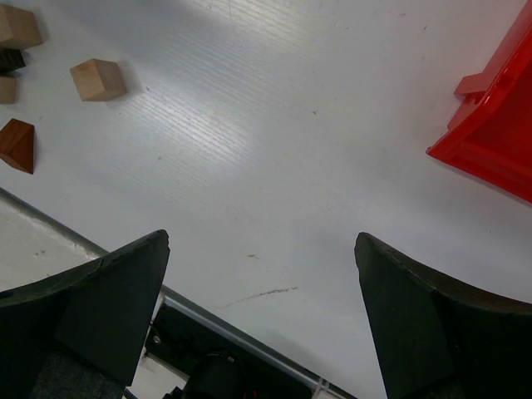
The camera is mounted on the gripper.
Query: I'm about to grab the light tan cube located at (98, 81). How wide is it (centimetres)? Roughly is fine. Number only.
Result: 4
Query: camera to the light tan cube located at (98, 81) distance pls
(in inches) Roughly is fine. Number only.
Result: 12
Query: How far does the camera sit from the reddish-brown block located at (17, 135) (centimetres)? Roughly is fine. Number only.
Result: 35
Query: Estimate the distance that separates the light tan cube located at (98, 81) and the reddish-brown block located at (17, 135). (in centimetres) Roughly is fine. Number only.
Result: 14
